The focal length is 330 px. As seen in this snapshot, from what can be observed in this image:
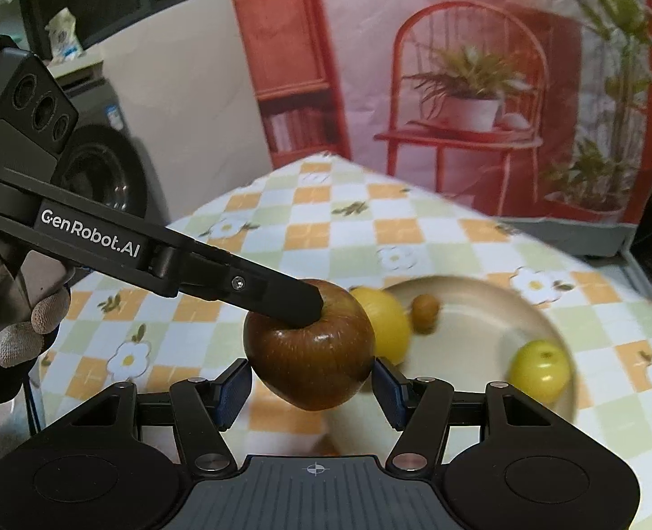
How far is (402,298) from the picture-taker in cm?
28.4

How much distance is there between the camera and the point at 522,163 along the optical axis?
0.766 m

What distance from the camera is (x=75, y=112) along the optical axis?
14.0cm

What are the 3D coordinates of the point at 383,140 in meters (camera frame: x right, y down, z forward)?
(0.144, -0.312, 0.795)

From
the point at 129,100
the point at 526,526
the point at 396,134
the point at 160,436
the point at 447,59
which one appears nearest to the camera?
the point at 526,526

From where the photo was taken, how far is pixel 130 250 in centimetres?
8.4

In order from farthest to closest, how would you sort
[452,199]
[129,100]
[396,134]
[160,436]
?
[129,100]
[452,199]
[396,134]
[160,436]

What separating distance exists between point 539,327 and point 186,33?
1241mm

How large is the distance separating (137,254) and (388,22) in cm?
77.0

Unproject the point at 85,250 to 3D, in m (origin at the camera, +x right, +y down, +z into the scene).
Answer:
(-0.068, -0.005, 0.078)

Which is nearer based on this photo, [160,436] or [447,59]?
[160,436]

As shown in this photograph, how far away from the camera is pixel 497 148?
2.468 feet

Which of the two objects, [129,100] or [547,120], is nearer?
[547,120]

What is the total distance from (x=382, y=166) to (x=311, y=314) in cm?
78.3

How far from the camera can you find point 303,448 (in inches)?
8.23

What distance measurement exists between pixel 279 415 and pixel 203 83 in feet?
3.739

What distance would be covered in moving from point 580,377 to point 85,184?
4.812 feet

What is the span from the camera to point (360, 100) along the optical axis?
2.393ft

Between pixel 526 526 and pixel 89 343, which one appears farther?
pixel 89 343

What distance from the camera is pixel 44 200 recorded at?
0.228 feet

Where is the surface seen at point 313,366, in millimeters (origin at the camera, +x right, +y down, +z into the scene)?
(-4, 37, 119)

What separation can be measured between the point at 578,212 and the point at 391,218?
81.3 cm

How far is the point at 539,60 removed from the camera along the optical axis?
580 millimetres
